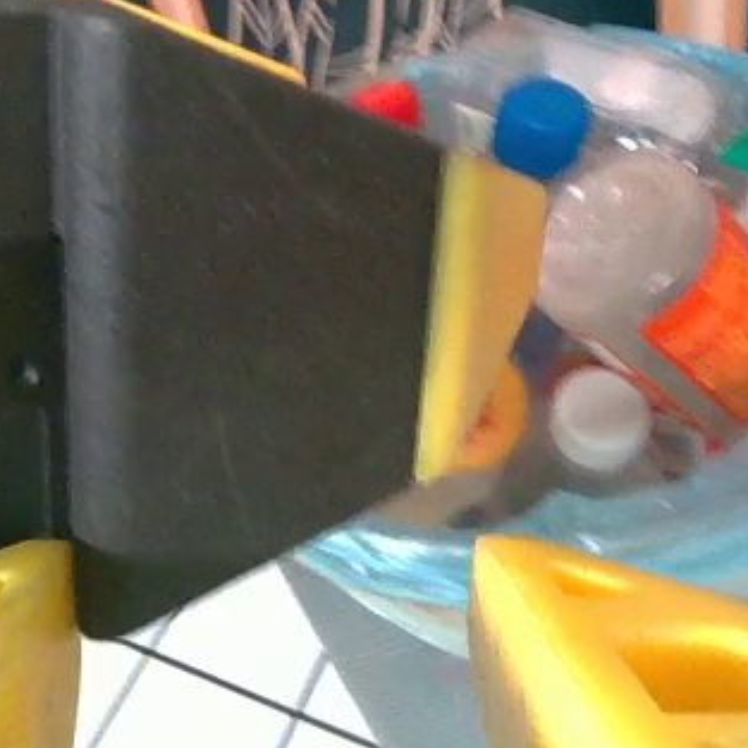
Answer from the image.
To slide the orange-labelled bottle located at (699, 302) to the nearest side edge of the photo, which way should it move, right or left? Right
Would the white cap located at (598, 414) get closer to the centre if the camera's view shifted right? Yes
For the orange-labelled bottle located at (699, 302) to be deleted by the crop, which half of the frame should be trimmed off, left or right? Right
